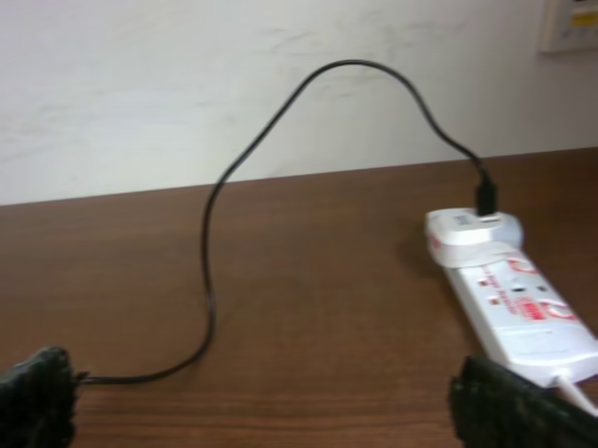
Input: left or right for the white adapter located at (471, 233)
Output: Right
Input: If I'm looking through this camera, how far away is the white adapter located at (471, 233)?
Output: Approx. 333 millimeters
